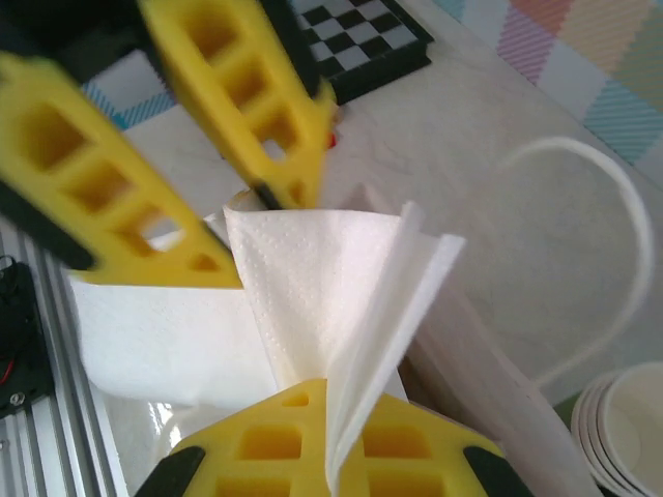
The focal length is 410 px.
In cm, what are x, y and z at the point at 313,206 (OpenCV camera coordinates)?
(-0.3, -1.1, 10.1)

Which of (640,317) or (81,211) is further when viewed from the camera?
(640,317)

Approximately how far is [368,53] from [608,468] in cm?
56.5

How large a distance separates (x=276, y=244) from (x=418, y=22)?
654mm

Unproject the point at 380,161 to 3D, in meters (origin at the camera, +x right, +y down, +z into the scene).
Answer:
(0.075, -0.123, 0.565)

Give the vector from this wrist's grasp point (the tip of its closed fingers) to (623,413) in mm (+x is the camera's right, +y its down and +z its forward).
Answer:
(211, 83, 197)

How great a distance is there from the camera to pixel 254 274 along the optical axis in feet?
0.285

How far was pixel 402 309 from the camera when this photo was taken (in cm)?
6.5

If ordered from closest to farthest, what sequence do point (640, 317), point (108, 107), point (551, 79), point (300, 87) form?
1. point (300, 87)
2. point (640, 317)
3. point (551, 79)
4. point (108, 107)

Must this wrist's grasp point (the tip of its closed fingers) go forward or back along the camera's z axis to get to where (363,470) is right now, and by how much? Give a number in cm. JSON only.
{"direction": "back", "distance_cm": 3.5}

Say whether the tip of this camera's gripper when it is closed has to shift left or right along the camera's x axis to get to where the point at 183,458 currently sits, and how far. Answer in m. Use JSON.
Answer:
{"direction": "left", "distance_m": 0.023}

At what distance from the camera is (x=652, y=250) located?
0.462 meters

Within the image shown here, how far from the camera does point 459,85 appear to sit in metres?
0.606

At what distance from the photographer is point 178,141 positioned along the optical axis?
628 millimetres

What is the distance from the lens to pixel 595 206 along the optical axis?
1.624 ft

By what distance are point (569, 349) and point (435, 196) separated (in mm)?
233

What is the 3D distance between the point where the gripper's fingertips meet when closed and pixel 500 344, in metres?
0.400

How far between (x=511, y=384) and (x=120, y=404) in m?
0.439

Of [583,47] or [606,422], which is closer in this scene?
[606,422]

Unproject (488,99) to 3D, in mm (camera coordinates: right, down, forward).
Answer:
(235, -218, 587)

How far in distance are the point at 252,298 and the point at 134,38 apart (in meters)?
0.082

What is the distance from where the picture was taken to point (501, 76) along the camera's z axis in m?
0.604

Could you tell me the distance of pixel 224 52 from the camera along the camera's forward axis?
3.62 inches

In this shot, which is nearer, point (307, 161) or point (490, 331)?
point (307, 161)

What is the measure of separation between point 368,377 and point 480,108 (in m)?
0.603

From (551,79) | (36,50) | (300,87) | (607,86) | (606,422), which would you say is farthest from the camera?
(551,79)

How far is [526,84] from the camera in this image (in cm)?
59.1
